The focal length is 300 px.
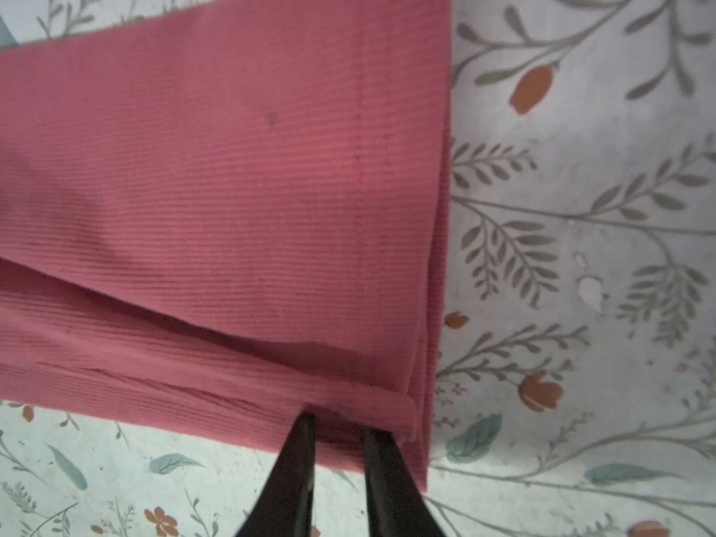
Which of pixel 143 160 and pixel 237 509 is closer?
pixel 143 160

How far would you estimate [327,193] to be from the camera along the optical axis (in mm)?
72

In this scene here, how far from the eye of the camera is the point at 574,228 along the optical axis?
0.272 feet

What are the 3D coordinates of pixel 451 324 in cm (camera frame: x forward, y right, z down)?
(9.5, 2.8, 1.6)

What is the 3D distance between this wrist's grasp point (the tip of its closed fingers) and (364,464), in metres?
0.013

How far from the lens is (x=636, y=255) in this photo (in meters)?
0.082

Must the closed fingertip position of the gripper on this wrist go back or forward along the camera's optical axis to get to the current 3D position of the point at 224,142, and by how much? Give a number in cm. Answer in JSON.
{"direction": "back", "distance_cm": 2.1}

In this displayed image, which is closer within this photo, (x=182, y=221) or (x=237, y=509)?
(x=182, y=221)

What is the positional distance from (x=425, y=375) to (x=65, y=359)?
138 millimetres

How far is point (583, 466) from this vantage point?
9.9 cm

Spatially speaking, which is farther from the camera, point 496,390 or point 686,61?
point 496,390

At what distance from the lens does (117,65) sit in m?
0.080

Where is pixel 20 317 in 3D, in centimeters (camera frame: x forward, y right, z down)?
(9.3, -11.2, 1.5)

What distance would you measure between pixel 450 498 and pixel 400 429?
50mm

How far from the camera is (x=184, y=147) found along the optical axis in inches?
3.00

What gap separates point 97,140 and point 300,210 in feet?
0.211

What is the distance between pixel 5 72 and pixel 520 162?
15.9 centimetres

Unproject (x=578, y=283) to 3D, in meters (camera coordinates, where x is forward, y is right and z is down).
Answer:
(0.086, 0.060, 0.004)

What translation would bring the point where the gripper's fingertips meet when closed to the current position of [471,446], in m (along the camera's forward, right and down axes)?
(0.009, 0.045, 0.008)

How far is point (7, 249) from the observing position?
89 millimetres

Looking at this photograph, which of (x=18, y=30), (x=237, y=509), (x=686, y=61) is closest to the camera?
(x=686, y=61)

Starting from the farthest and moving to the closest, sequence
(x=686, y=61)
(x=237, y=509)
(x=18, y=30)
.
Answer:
(x=237, y=509)
(x=18, y=30)
(x=686, y=61)

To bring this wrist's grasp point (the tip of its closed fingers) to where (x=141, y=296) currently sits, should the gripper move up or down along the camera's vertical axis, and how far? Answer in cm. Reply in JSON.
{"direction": "up", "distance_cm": 4.1}

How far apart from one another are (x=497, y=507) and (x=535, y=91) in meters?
0.123

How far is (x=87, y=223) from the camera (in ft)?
0.273

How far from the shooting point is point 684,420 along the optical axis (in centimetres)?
9.1
